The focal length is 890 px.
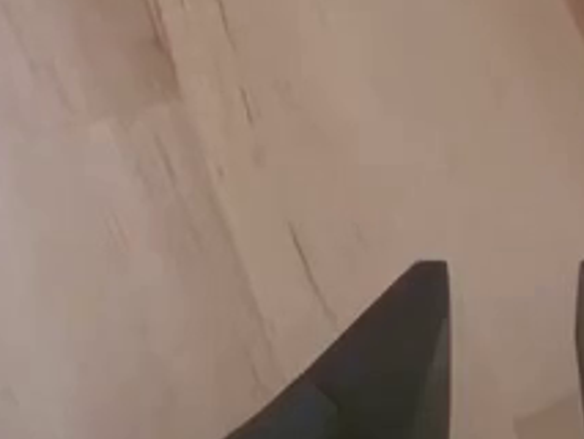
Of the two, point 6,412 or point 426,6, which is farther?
point 426,6

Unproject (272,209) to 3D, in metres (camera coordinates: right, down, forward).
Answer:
(-0.004, -0.003, 0.218)

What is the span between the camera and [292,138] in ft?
0.733

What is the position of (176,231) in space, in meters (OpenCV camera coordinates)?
(-0.026, 0.002, 0.216)

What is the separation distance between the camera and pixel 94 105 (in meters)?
0.224

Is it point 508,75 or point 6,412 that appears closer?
point 6,412

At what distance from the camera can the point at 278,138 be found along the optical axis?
0.223 meters

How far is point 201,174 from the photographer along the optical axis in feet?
0.722

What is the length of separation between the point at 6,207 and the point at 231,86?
5.9 centimetres

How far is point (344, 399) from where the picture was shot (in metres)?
0.072

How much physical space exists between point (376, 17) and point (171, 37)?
0.175 feet

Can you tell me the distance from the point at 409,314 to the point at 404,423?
0.075 feet

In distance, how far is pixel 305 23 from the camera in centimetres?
23.3

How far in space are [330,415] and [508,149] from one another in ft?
0.555

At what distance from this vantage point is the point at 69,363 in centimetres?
20.7

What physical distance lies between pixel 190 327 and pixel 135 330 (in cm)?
1.2

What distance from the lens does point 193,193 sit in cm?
21.9

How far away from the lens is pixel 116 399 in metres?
0.205

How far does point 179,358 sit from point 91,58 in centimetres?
7.6

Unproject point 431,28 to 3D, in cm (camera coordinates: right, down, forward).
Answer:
(3.8, -5.1, 23.5)
